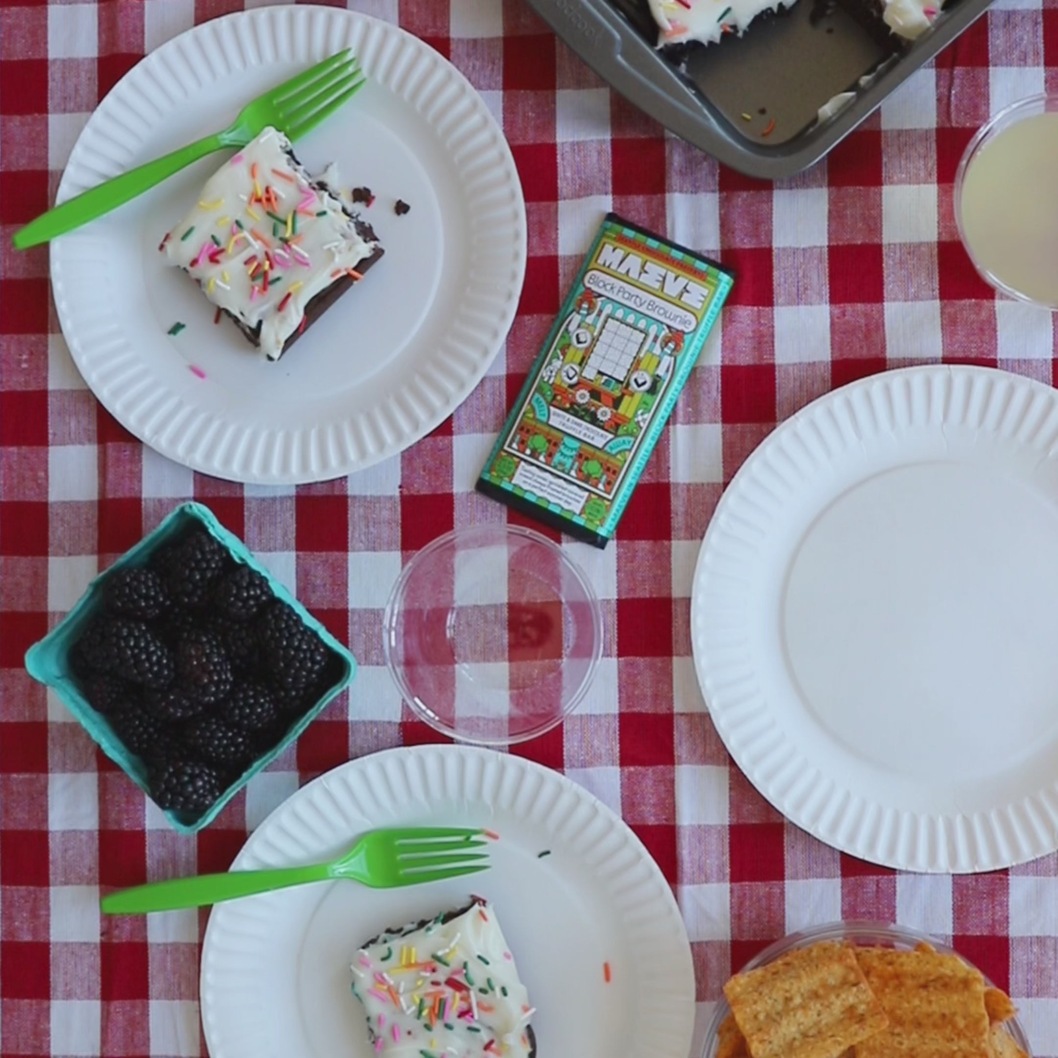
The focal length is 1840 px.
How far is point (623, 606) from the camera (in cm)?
79.6
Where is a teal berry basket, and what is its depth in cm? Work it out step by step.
Position in the image: (86, 609)
Edge pixels: (29, 672), (340, 643)
Span in pixels = √((340 − 29)² + (672 − 643)²) = 312 px
Real span ≈ 12.9 cm
Depth = focal length × real span / span in pixels = 1840 × 12.9 / 312 = 76.1 cm
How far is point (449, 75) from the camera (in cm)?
78.3
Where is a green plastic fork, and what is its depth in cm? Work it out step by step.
Position in the image: (356, 864)
Edge pixels: (100, 902), (484, 842)
Span in pixels = √((484 − 100)² + (902 − 842)²) = 389 px
Real span ≈ 16.5 cm
Depth = focal length × real span / span in pixels = 1840 × 16.5 / 389 = 78.0 cm
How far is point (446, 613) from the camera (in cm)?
80.4
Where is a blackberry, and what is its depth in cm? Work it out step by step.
Position in the image: (127, 652)
Edge pixels: (84, 632), (171, 672)
Span in pixels = √((171 − 84)² + (672 − 632)²) = 96 px
Real span ≈ 3.9 cm
Depth = focal length × real span / span in pixels = 1840 × 3.9 / 96 = 74.8 cm
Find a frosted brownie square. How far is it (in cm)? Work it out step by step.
Position in the image: (271, 245)
Edge pixels: (228, 160), (311, 321)
Span in pixels = √((311 − 228)² + (321 − 160)²) = 181 px
Real span ≈ 7.5 cm
Depth = focal length × real span / span in pixels = 1840 × 7.5 / 181 = 76.2 cm
